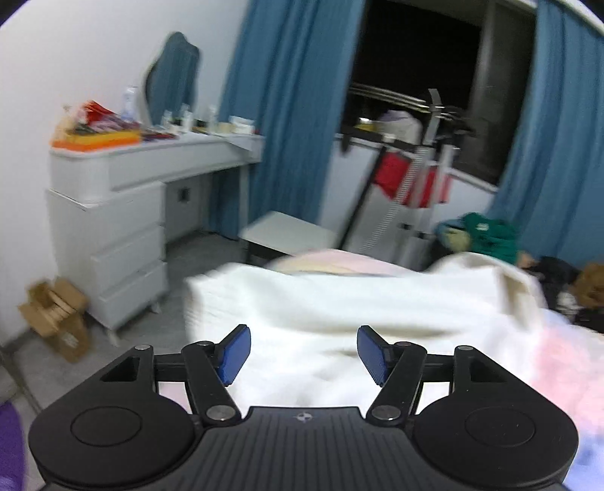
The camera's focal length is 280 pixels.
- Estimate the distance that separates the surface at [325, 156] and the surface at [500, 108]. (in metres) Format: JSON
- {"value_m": 1.39}
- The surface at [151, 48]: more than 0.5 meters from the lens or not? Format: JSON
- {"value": true}
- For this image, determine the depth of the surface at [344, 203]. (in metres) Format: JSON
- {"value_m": 1.92}
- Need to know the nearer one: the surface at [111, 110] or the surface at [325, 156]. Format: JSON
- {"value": "surface at [111, 110]"}
